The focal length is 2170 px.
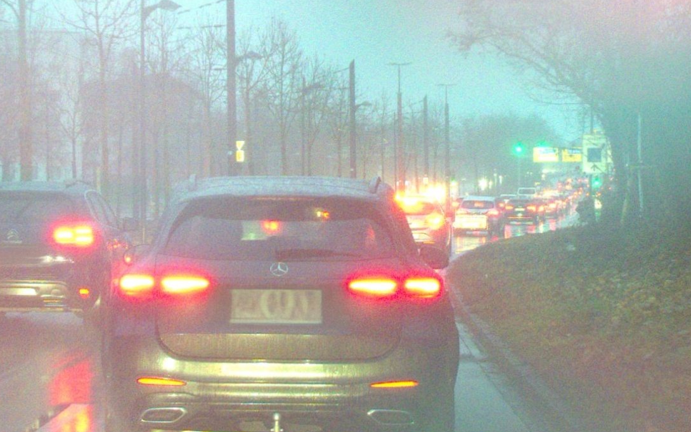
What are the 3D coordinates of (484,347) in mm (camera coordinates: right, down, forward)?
(675, 634, 10519)

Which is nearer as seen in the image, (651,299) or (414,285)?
(414,285)

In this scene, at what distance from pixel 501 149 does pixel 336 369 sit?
1.32 metres

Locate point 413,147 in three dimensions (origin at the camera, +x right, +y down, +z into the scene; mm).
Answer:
(331, -329, 10518)

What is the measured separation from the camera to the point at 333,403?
1042 cm

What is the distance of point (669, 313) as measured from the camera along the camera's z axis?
69.6 ft

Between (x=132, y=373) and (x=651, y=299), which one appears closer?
(x=132, y=373)

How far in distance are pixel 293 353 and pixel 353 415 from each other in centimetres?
42

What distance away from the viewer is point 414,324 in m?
10.5

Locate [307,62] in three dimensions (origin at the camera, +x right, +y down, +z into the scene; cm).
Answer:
(-18, -74, 1052)

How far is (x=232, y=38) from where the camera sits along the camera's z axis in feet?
34.3

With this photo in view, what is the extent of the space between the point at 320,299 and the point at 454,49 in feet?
4.47

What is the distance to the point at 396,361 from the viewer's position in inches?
414

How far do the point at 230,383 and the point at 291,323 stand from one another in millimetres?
415

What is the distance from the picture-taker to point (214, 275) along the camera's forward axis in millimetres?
10520

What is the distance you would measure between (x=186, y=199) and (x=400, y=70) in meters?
1.20

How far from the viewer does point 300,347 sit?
10512 millimetres

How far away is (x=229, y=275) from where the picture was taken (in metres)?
10.5

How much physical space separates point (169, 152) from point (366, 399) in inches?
59.8

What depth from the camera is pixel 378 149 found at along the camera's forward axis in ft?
34.4

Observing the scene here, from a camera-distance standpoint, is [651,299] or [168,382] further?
[651,299]
